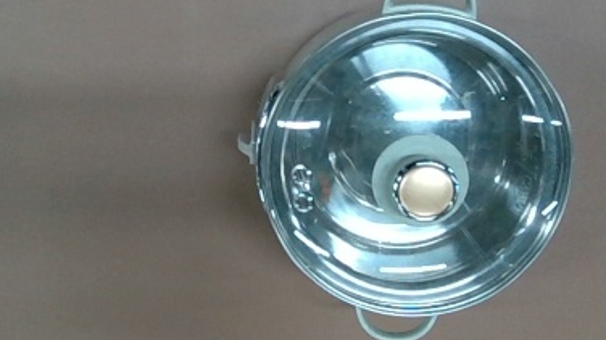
i wonder if the pot is wider than 500 millimeters
(yes/no)
No

Estimate depth: the pot. Use millimeters. Roughly is fine. Just the number.
439

